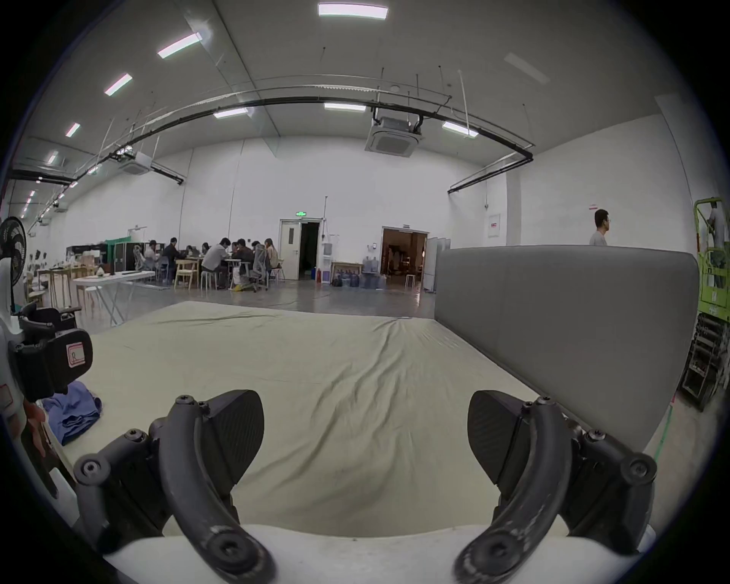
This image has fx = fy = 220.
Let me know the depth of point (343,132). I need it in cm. About 615.1 centimeters from the camera.
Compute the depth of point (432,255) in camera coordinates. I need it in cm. Close to 680.5 centimeters.
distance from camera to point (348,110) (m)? Looks like 4.885 meters.
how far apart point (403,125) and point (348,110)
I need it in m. My estimate is 3.026 meters.
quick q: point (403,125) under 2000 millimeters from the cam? no
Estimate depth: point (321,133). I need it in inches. It's roughly 243.9 inches from the lens.
